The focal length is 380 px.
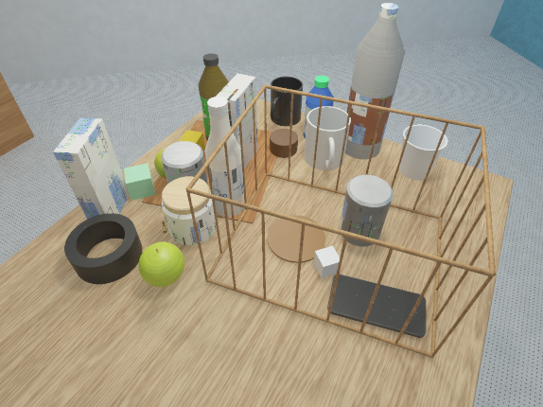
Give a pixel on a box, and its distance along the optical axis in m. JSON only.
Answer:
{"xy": [92, 168], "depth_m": 0.610}

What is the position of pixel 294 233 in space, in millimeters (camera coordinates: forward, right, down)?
(684, 42, 53)

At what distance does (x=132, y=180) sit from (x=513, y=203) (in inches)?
79.75

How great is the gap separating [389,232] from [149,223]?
441mm

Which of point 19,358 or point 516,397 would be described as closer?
point 19,358

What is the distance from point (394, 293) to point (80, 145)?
53.5cm

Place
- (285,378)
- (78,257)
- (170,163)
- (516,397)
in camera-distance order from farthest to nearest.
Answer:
(516,397), (170,163), (78,257), (285,378)

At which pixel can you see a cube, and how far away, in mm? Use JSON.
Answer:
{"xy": [139, 182], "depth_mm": 718}

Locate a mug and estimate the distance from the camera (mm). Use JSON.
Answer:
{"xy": [325, 137], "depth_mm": 745}

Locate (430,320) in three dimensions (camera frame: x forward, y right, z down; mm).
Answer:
(580, 240, 175)

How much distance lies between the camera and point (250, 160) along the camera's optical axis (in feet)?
2.70

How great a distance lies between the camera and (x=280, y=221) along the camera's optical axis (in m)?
0.70

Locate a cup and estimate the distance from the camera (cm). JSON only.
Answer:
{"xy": [418, 156], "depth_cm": 73.5}

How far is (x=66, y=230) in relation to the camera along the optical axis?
0.70m

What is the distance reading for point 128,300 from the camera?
0.60 metres

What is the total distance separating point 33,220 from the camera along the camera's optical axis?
1.93m

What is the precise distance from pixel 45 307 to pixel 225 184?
0.34m

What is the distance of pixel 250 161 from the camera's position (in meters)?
0.82

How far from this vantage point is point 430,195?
0.76 metres

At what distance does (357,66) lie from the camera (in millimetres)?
706
